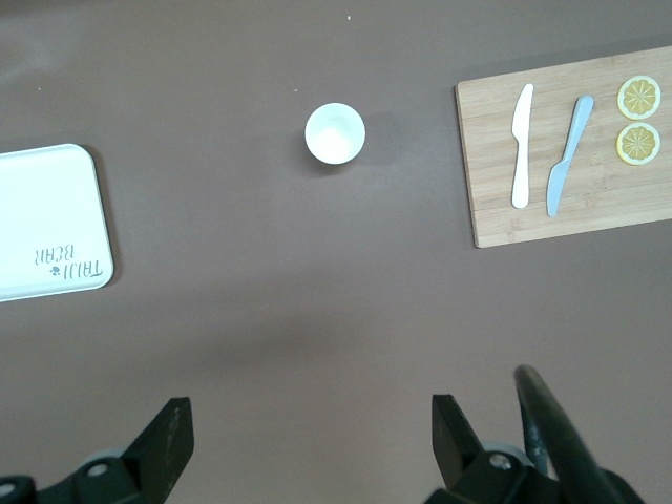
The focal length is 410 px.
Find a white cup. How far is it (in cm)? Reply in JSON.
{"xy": [334, 128], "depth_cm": 54.8}
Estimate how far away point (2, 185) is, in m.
0.61
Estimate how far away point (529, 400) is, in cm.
11.0
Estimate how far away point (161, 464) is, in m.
0.12
